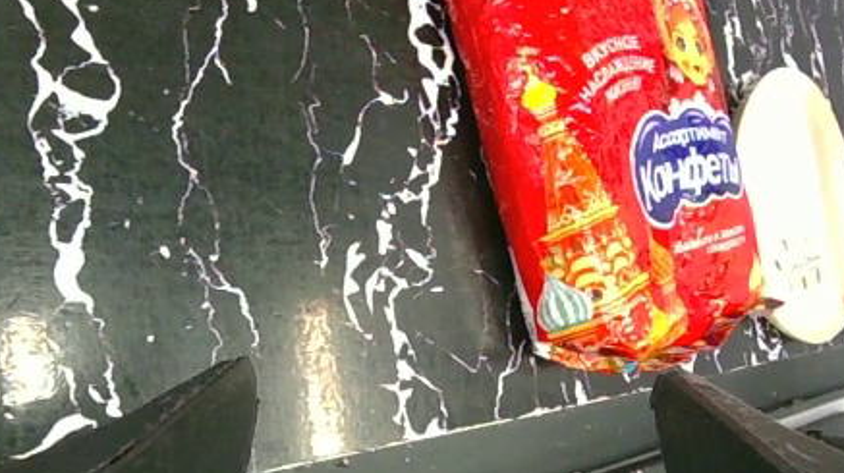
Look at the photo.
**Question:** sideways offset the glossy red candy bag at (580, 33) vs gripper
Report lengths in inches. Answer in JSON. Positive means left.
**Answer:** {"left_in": -2.0}

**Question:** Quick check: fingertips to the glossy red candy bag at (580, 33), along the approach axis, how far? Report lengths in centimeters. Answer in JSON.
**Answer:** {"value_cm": 23.1}

